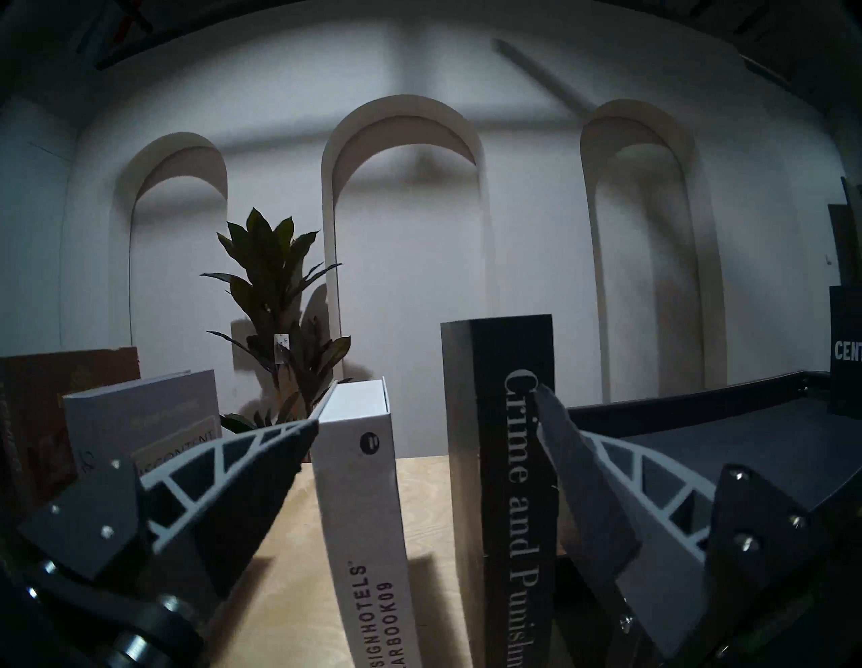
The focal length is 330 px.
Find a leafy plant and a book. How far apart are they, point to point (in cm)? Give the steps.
Leafy plant: pixel (270, 256), depth ~ 124.3 cm
Book: pixel (354, 448), depth ~ 17.8 cm
Offset in the image plane ~ 68.2 cm
Depth offset = 124.3 - 17.8 = 106.5 cm
Total distance = sqrt(offset in the image plane**2 + depth offset**2) = sqrt(68.2**2 + 106.5**2) = 126.5 cm
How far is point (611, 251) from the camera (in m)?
1.73
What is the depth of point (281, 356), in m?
1.37
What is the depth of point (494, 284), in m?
1.57
